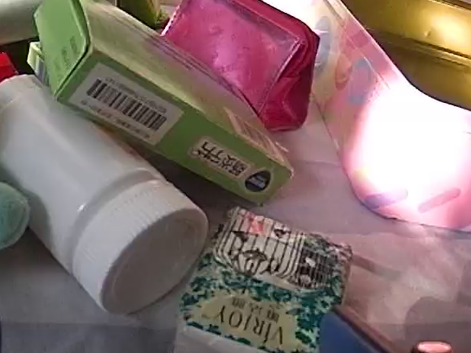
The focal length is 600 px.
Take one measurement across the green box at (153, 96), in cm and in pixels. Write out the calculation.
True span ≈ 14.4 cm
Endpoints: (35, 19), (285, 183)
Span in the image = √((285 − 35)² + (183 − 19)²) = 299 px
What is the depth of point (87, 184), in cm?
21.3
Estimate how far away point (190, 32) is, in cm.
37.5
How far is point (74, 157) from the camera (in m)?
0.222
